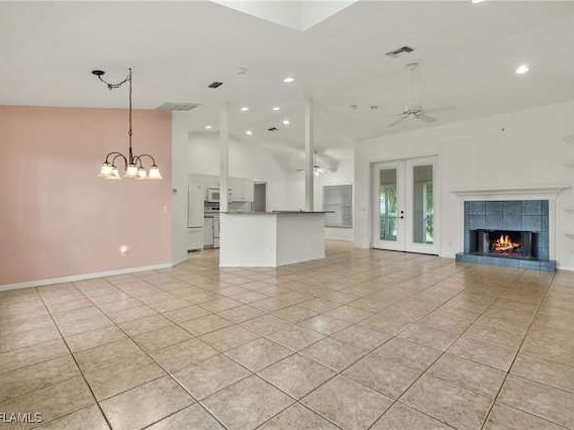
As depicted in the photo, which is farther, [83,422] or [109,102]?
[109,102]

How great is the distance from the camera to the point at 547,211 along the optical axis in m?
5.50

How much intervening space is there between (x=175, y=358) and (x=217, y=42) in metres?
3.23

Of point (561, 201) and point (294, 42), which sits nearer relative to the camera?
point (294, 42)

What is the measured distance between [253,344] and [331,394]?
89 cm

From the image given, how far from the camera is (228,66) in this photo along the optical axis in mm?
4123

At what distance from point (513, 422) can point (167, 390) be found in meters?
1.99

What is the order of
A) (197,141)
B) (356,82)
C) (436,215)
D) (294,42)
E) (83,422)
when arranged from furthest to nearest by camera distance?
1. (197,141)
2. (436,215)
3. (356,82)
4. (294,42)
5. (83,422)

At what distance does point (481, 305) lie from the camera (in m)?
3.49

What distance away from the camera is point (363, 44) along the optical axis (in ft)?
11.8

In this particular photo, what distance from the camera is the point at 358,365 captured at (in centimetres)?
219

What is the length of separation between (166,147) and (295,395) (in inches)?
208

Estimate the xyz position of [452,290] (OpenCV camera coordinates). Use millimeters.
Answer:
(2269, 1031, 4143)

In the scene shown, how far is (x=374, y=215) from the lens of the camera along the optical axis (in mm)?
8398

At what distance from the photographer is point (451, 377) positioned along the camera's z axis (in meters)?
2.03

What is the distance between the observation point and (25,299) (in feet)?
13.4

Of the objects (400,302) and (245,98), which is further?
(245,98)

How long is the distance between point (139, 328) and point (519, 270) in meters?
6.12

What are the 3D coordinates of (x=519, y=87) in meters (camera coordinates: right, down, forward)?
(3.78, -2.07, 4.86)

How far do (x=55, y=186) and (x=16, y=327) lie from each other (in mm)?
2575

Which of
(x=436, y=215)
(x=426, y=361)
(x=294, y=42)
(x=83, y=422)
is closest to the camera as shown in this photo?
(x=83, y=422)

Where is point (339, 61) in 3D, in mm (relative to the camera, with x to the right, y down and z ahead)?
(693, -2038, 4043)

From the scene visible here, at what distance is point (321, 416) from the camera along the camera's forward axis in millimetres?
1672
